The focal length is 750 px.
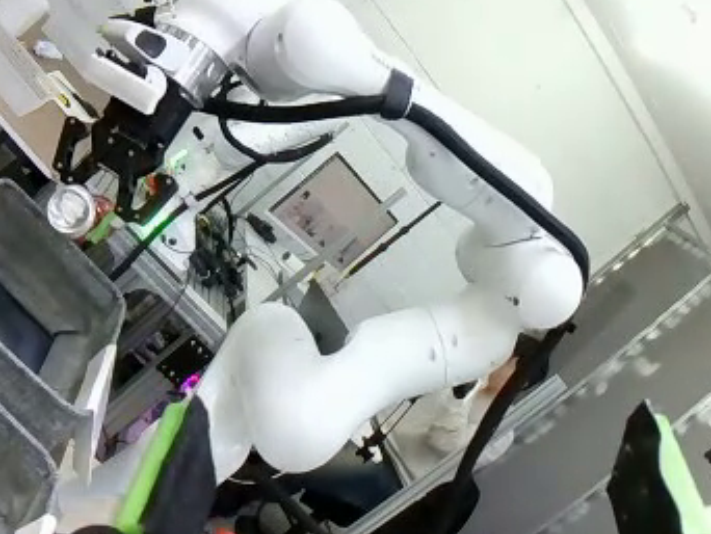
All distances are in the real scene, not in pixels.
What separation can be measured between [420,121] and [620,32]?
3.198 meters

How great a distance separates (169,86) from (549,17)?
3.314m

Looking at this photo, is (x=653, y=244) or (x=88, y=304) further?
(x=653, y=244)

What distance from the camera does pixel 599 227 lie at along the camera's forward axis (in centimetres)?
404.4

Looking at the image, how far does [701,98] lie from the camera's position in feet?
10.593

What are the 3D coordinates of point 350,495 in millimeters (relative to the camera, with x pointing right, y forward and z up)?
(-18, 2517, -787)

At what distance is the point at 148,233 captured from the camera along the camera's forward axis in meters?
1.907

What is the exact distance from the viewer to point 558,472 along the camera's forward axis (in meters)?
3.126

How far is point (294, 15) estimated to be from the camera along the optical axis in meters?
0.729

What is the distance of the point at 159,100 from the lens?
70.2 centimetres

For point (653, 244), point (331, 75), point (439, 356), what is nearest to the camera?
point (331, 75)

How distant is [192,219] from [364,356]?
135.2 centimetres

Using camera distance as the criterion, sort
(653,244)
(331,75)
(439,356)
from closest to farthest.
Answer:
(331,75)
(439,356)
(653,244)

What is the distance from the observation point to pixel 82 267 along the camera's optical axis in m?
0.893

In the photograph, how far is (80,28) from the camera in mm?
3199

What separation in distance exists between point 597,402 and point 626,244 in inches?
46.32

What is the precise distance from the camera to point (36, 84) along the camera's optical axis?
1.901 metres

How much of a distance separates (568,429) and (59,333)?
111.35 inches

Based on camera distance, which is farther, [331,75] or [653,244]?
[653,244]

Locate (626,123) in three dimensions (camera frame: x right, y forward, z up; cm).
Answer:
(149.0, 391.2, 78.1)

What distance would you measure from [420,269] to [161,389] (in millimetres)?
1825

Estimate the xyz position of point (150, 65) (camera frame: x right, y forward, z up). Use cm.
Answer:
(-19.9, 69.8, 19.5)
